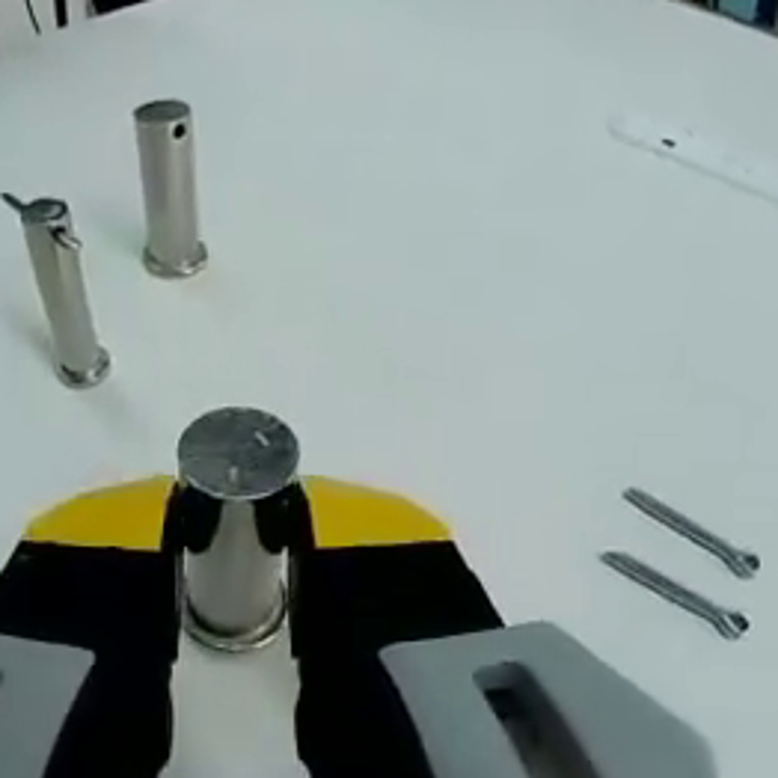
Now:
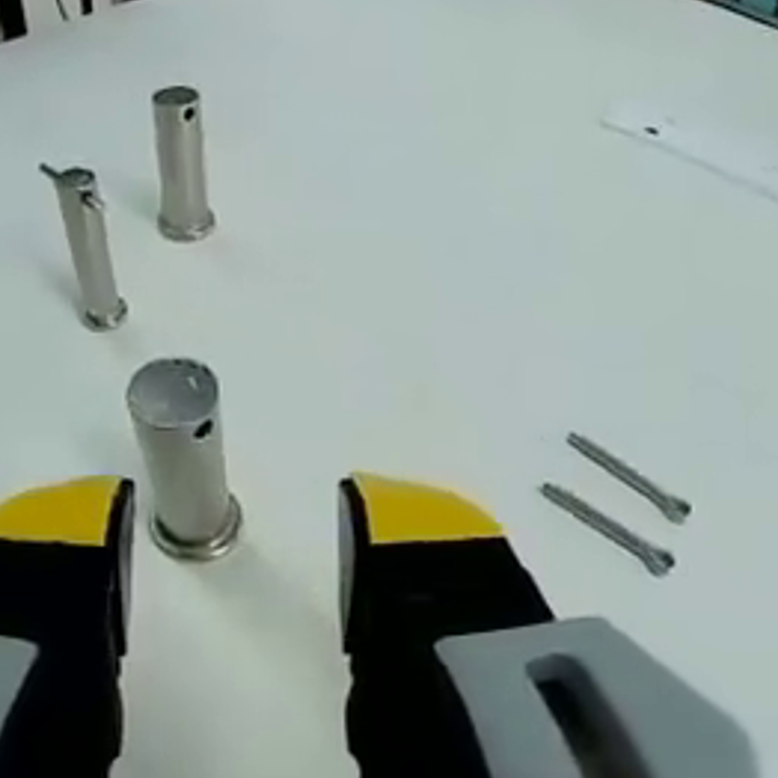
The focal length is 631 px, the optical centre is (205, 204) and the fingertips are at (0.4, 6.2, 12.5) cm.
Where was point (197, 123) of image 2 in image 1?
[188, 141]
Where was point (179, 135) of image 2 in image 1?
[167, 155]
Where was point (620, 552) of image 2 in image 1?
[686, 617]
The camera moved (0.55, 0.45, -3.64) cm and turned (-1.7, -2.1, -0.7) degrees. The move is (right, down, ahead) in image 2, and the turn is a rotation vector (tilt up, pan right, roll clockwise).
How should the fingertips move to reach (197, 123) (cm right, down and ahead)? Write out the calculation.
Same point in image 1: (188, 141)
Lens distortion: small
Corrected for the turn = (188, 141) rotated by (1.7, 2.1, 0.7) degrees = (212, 122)
Disparity in x = 212 - 197 = 15 px
Pixels from centre = 212 - 205 = 7 px
Depth = (focal length * move right - pixels from centre * move ahead) / disparity = (631 * 0.55 - 7 * (-3.64)) / 15 = (347.05 - (-25.48)) / 15 = 372.53 / 15 = 24.8 cm
Right of the camera = (x - centre x) * depth / focal length = (197 - 205) * 24.8 / 631 = -0.3 cm
Down from the camera = (y - centre y) * depth / focal length = (123 - 204) * 24.8 / 631 = -3.2 cm
From the fingertips = (right, down, depth) - fingertips = (-0.3, -3.2, 24.8) - (0.4, 6.2, 12.5) = (-0.7, -9.4, 12.3) cm
Between the fingers? no
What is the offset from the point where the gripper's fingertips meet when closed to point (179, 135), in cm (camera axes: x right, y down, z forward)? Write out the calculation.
Same point in image 1: (167, 155)
Lens distortion: small
Corrected for the turn = (167, 155) rotated by (1.7, 2.1, 0.7) degrees = (191, 136)
Disparity in x = 191 - 179 = 12 px
Pixels from centre = 191 - 205 = -14 px
Depth = (focal length * move right - pixels from centre * move ahead) / disparity = (631 * 0.55 - (-14) * (-3.64)) / 12 = (347.05 - 50.96) / 12 = 296.09 / 12 = 24.7 cm
Right of the camera = (x - centre x) * depth / focal length = (179 - 205) * 24.7 / 631 = -1.0 cm
Down from the camera = (y - centre y) * depth / focal length = (135 - 204) * 24.7 / 631 = -2.7 cm
From the fingertips = (right, down, depth) - fingertips = (-1.0, -2.7, 24.7) - (0.4, 6.2, 12.5) = (-1.4, -8.9, 12.2) cm
Between the fingers? no
